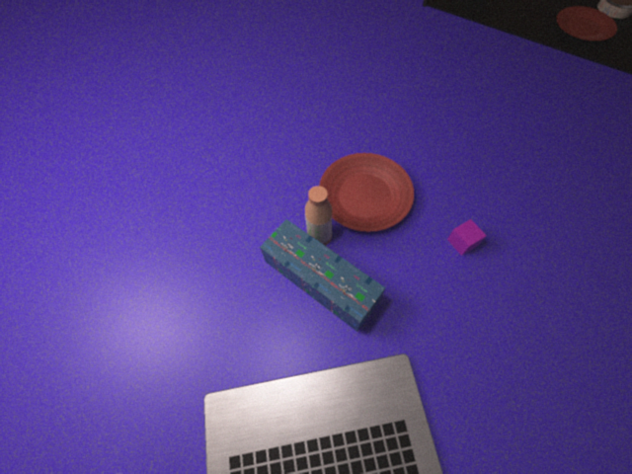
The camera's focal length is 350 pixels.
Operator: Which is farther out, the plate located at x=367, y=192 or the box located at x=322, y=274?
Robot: plate
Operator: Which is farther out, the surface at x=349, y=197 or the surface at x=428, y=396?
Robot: surface at x=349, y=197
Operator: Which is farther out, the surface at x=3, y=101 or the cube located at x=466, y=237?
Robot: surface at x=3, y=101
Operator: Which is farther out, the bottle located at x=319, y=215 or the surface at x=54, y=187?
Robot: surface at x=54, y=187
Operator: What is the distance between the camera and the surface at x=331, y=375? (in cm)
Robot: 56.1
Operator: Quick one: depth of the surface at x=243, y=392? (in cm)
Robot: 55.4
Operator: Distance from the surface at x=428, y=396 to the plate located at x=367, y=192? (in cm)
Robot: 39.0
